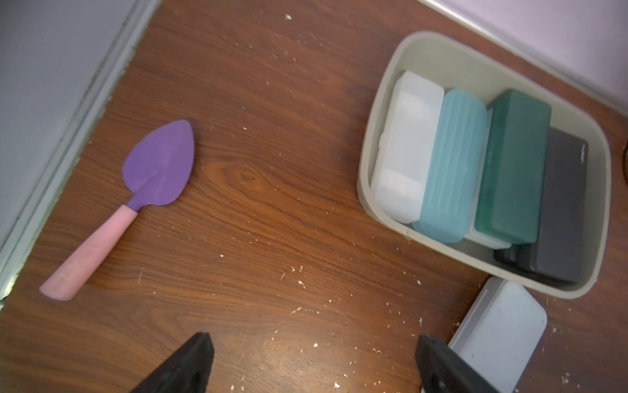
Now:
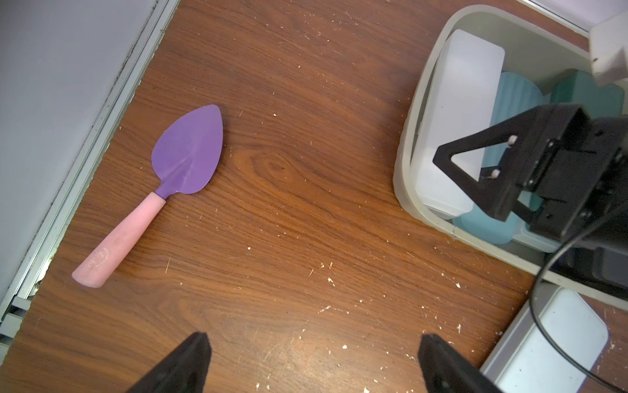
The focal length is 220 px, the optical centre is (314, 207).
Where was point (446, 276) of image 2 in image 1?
[408, 274]
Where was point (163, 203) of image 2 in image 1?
[135, 215]
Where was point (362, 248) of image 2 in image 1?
[330, 251]
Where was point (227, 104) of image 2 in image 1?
[197, 118]
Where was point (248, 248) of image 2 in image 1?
[221, 255]
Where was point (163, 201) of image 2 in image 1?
[135, 213]
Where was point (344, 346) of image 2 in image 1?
[315, 344]
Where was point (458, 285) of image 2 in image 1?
[419, 282]
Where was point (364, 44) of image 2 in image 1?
[329, 62]
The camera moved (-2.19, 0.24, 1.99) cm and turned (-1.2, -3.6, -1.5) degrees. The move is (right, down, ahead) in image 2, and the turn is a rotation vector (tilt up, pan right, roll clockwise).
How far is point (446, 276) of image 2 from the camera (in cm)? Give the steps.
Same point in image 1: (408, 274)
Lens distortion: small
Without the rotation = (408, 274) rotated by (1.2, 3.6, 1.5) degrees = (422, 274)
Disparity in x = 422 - 446 = -24 px
Pixels from centre = 422 - 314 = 108 px
Depth = (focal length * move right - pixels from centre * move ahead) / disparity = (220 * (-2.19) - 108 * 1.99) / (-24) = (-481.8 - 214.92) / (-24) = -696.72 / (-24) = 29.0 cm
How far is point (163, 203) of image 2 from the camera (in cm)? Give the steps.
Same point in image 1: (135, 215)
Lens distortion: small
Without the rotation = (135, 215) rotated by (1.2, 3.6, 1.5) degrees = (157, 206)
Disparity in x = 157 - 163 = -6 px, too small to triangulate
Depth: about 25.0 cm
